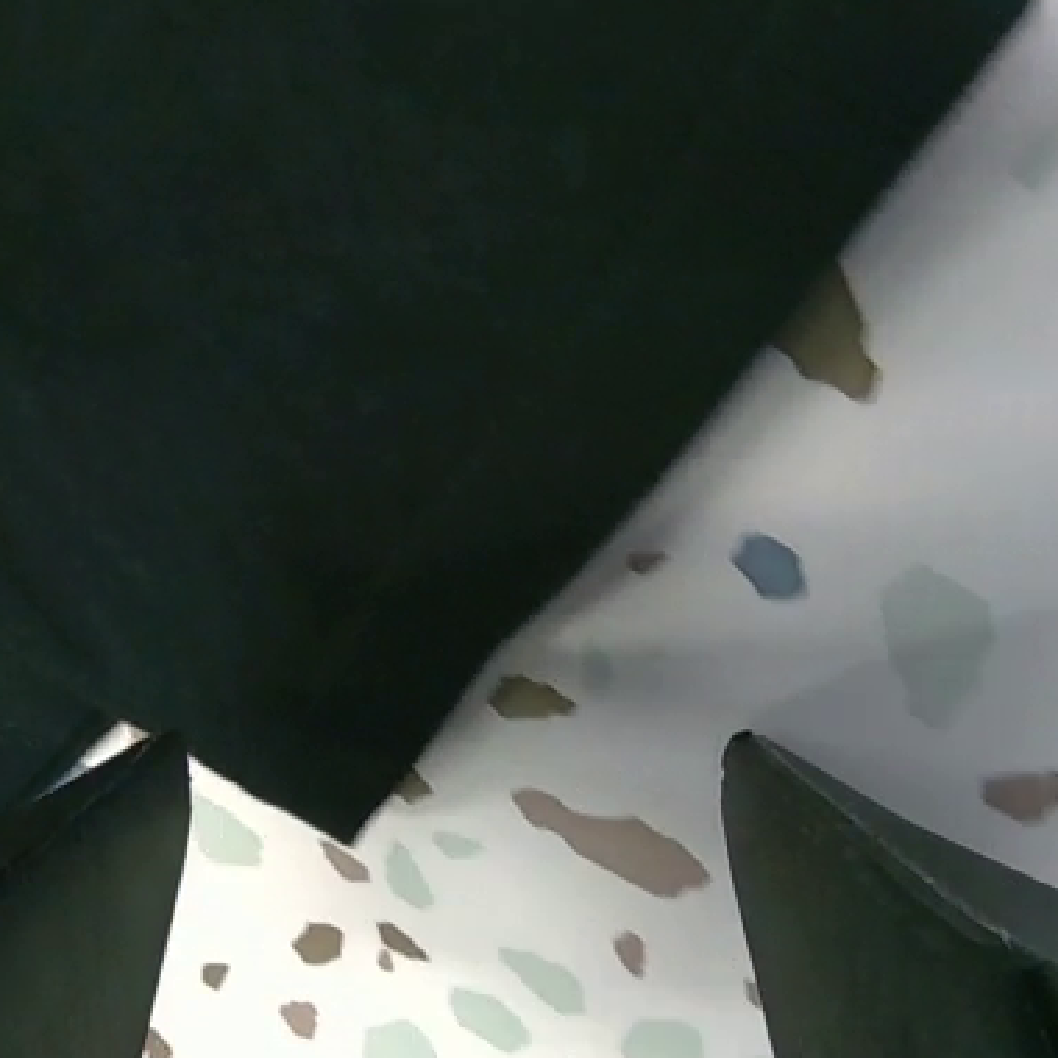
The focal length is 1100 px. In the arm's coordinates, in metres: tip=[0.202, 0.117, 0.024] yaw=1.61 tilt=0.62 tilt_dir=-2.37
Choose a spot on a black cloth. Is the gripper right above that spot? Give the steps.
Black cloth: pixel (143, 335)
Going straight down, the gripper lands at: (508, 706)
Gap right in the image ≈ -0.058 m
Gap up in the image ≈ 0.051 m
Image right, in the arm's axes = (cos(yaw), sin(yaw)) = (cos(1.61), sin(1.61)) = (-0.039, 0.999)
Image up, in the arm's axes = (-sin(yaw), cos(yaw)) = (-0.999, -0.039)
Move = gap right × image right + gap up × image up = -0.058 × (-0.039, 0.999) + 0.051 × (-0.999, -0.039) = (-0.049, -0.060) m
Target = tip + move = (0.202, 0.117) + (-0.049, -0.060) = (0.153, 0.057) m
Length of the move = √((-0.049)² + (-0.060)²) = 0.077 m
Lined up (within 0.02 m)? 0.077 ≥ 0.02, so no
